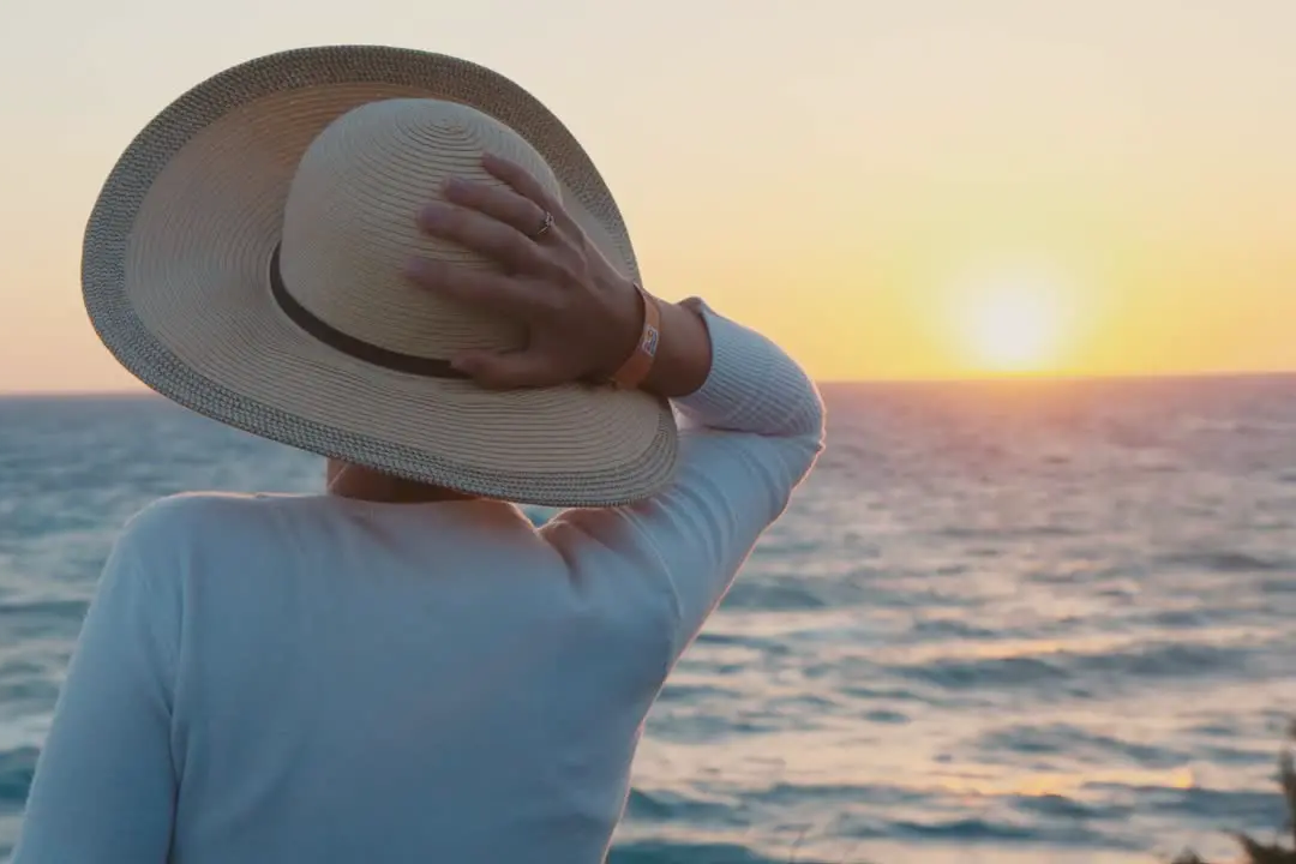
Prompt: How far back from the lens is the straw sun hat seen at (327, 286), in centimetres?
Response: Approx. 155.3 cm.

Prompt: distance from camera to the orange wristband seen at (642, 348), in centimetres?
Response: Approx. 168.1 cm.

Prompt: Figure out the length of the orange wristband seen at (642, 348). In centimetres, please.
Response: Approx. 6.6 cm.

